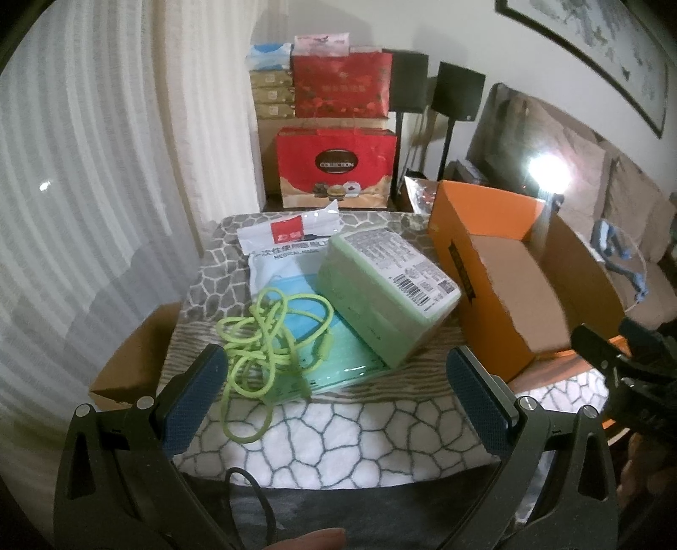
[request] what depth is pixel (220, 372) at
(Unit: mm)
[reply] 94
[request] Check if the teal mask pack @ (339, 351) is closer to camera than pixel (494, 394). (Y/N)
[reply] N.
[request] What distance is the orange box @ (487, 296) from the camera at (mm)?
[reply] 225
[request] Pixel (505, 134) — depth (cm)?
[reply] 83.9
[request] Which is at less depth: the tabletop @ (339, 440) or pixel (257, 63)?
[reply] tabletop @ (339, 440)
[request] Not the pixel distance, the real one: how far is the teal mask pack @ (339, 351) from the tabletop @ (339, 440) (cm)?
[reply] 8.9
